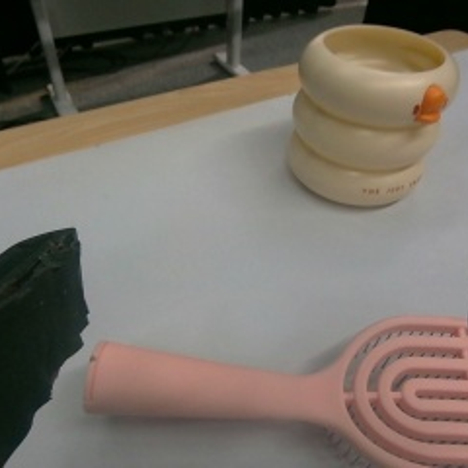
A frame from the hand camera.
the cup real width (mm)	97
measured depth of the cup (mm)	252
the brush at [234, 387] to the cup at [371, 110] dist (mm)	176
